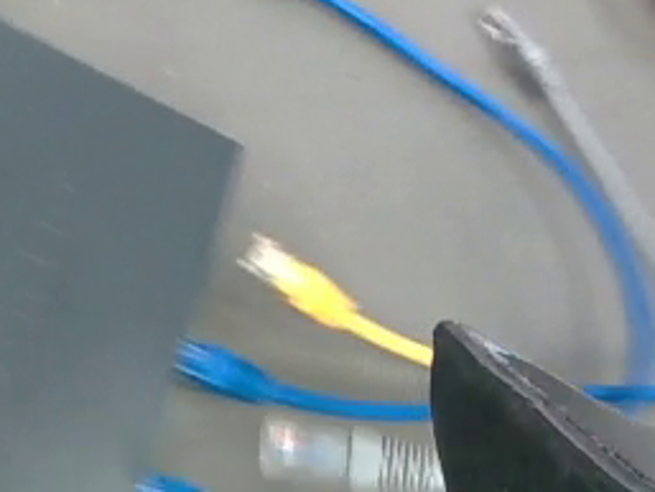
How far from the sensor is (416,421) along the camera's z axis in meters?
0.360

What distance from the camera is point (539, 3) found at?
480 millimetres

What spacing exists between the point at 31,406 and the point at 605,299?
25.6cm

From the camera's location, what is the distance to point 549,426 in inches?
4.27

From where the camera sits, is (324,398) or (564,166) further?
(564,166)

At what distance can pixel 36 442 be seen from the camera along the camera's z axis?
26.1 cm

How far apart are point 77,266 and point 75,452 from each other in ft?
0.177

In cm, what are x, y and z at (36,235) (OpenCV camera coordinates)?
(-8.4, -0.3, 28.1)

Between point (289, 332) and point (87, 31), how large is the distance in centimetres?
12.8

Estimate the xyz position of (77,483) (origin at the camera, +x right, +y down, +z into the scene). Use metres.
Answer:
(-0.067, 0.064, 0.264)

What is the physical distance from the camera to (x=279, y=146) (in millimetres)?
372

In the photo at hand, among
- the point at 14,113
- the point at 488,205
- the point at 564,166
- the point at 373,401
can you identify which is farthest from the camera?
the point at 564,166

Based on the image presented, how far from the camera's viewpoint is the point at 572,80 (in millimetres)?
472

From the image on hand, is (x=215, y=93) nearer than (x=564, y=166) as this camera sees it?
Yes

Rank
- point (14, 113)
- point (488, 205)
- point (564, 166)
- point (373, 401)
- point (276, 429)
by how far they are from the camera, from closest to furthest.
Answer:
1. point (14, 113)
2. point (276, 429)
3. point (373, 401)
4. point (488, 205)
5. point (564, 166)

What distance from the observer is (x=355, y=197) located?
383mm

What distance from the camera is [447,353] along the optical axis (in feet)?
0.475

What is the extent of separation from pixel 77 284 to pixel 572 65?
0.281m

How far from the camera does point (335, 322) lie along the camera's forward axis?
335 millimetres

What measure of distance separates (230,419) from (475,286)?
0.122 meters

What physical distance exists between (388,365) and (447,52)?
0.484ft

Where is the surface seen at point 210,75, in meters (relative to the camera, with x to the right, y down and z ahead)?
(-0.044, -0.063, 0.367)

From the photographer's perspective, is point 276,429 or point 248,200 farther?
point 248,200
